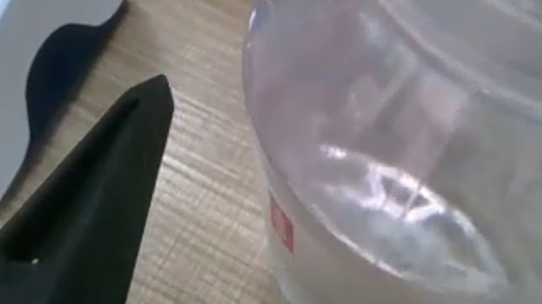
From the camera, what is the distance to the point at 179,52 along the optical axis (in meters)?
0.247

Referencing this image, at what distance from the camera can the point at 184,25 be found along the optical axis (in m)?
0.251

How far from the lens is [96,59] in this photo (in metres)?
0.249

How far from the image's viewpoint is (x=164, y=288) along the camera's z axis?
214mm

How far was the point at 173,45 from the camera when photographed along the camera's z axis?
248mm

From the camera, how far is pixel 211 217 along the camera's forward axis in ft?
0.728

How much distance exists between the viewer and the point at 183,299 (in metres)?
0.212

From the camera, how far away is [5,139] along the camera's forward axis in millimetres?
207
